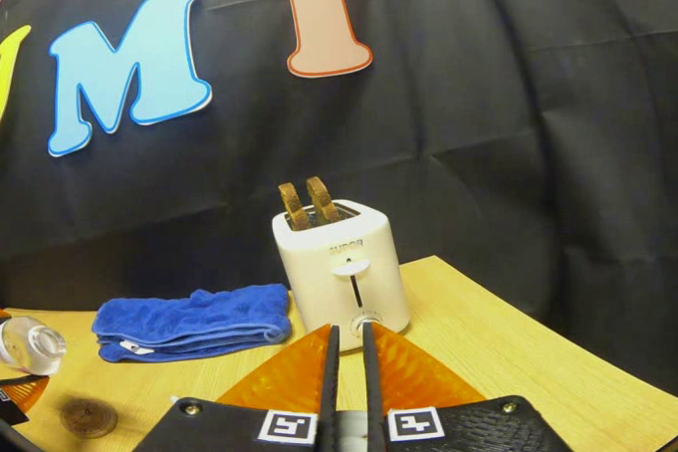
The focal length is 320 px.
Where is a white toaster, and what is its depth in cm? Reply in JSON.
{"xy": [339, 254], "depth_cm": 30.4}
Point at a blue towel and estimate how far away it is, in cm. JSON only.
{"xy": [210, 324], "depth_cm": 37.0}
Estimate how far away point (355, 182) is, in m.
0.552
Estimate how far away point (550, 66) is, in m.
0.399
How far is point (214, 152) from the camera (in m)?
0.480
